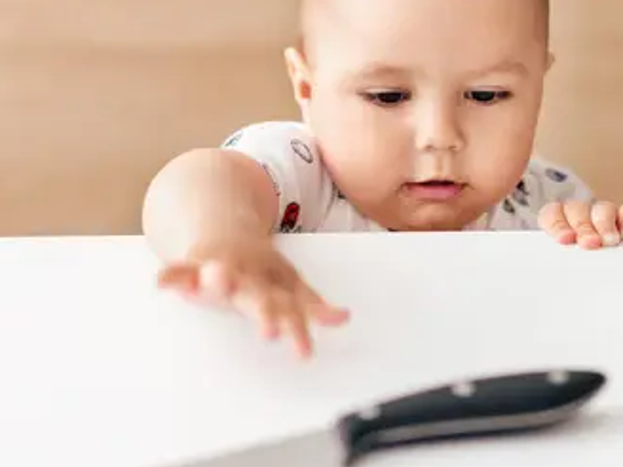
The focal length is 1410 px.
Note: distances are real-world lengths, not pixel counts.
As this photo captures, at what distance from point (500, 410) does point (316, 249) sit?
175mm

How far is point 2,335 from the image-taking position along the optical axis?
1.84 ft

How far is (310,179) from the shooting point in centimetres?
103

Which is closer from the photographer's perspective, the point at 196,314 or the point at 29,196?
the point at 196,314

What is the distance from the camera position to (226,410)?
500 millimetres

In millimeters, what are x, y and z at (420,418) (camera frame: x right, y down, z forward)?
(36, 61, 468)

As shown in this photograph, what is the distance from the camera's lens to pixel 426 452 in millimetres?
469

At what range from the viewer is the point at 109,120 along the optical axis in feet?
5.82

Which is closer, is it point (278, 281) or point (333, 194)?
point (278, 281)

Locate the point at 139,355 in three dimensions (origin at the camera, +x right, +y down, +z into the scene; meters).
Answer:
(-0.06, 0.05, 0.54)

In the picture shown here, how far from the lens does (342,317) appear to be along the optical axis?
0.55 metres

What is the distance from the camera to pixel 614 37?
1.68 metres

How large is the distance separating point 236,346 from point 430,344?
2.9 inches

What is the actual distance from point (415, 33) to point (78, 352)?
1.52 ft

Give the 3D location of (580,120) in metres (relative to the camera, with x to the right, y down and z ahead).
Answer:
(0.33, -0.14, 1.72)

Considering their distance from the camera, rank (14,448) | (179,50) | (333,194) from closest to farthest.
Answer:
(14,448), (333,194), (179,50)

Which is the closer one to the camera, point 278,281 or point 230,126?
point 278,281

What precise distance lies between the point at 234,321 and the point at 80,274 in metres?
0.08

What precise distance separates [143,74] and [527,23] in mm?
851

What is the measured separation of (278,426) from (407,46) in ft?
1.63

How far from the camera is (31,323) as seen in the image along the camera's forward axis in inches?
22.4

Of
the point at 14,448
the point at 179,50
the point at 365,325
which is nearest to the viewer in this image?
the point at 14,448

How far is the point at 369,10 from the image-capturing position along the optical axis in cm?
96
